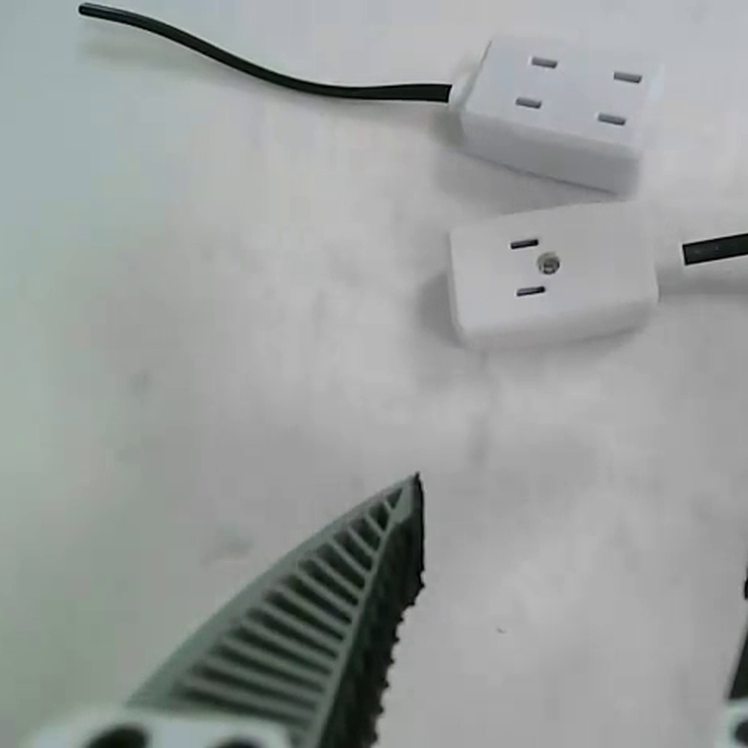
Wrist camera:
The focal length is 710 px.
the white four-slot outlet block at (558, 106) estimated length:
5 cm.
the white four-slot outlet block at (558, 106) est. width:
3 cm.
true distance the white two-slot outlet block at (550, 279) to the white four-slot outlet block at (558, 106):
4 cm.
